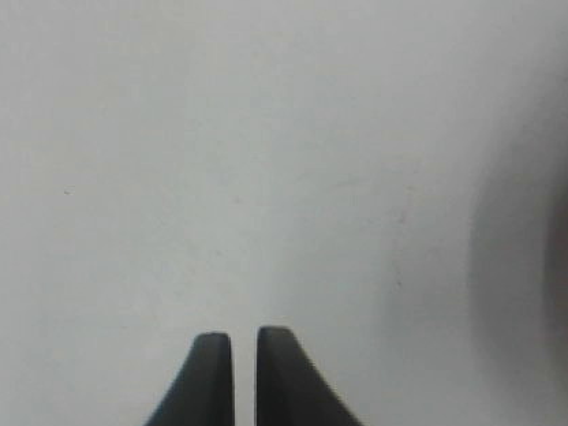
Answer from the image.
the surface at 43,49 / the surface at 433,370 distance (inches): 7.2
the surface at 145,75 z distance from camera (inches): 9.9
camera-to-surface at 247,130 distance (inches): 9.7
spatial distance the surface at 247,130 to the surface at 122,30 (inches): 2.4
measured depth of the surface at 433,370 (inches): 9.3
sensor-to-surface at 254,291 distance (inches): 9.5
